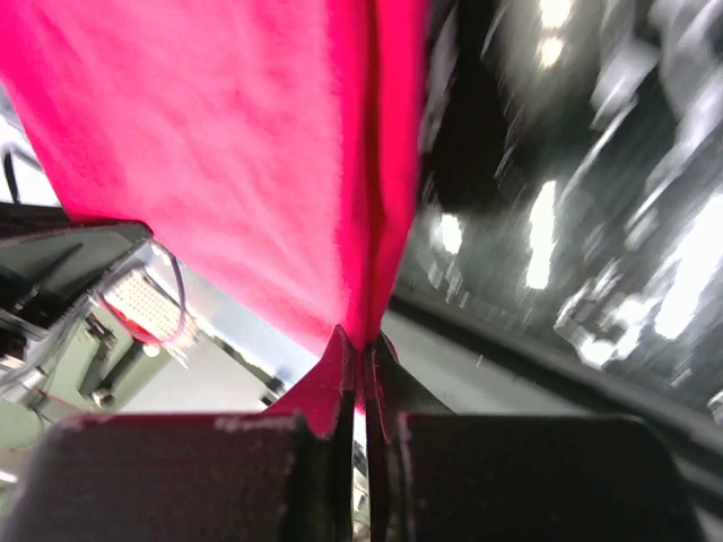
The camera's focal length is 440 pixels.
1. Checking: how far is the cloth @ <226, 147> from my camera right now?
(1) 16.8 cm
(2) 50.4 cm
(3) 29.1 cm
1
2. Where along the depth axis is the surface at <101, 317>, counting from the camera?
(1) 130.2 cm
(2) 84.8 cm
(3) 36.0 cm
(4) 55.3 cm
1
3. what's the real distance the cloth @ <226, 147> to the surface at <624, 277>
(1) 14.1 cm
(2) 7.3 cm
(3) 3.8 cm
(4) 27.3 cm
1
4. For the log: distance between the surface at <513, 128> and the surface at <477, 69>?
1.6 cm.
